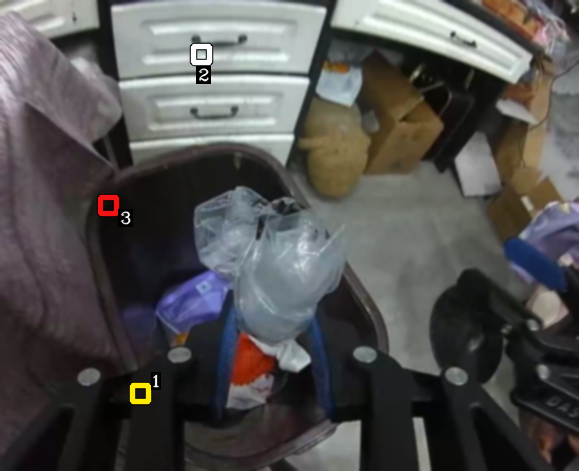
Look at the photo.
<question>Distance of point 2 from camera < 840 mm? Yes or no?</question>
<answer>yes</answer>
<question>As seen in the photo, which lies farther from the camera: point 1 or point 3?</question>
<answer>point 3</answer>
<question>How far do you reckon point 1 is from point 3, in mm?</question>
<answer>252</answer>
